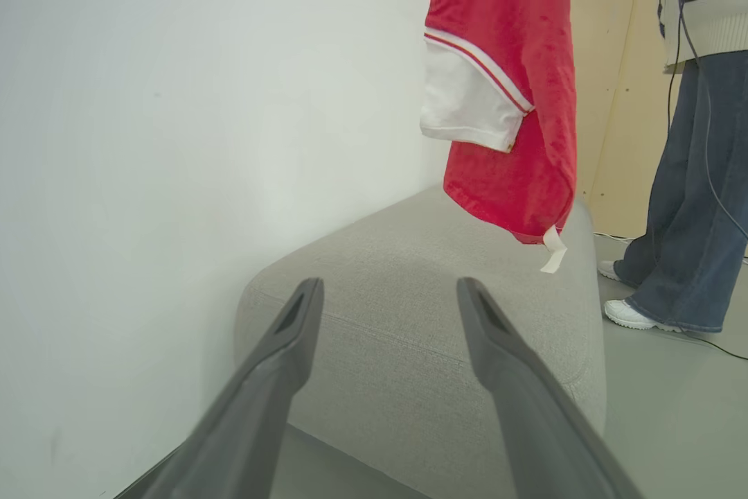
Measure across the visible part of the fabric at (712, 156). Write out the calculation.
Real size ≈ 69.6 cm
Edges: (660, 321), (747, 50)
Size in pixels = sqrt((747 - 660)^2 + (321 - 50)^2) = 285 px
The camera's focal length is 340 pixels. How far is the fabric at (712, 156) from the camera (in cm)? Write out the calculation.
Distance from the camera = focal length * real size / size in pixels = 340 * 69.6 / 285 = 83.0 cm
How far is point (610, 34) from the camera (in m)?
1.50
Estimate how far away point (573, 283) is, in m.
0.53
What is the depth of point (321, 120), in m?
0.71
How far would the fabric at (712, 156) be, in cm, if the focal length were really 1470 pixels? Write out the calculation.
Distance from the camera = focal length * real size / size in pixels = 1470 * 69.6 / 285 = 359.0 cm
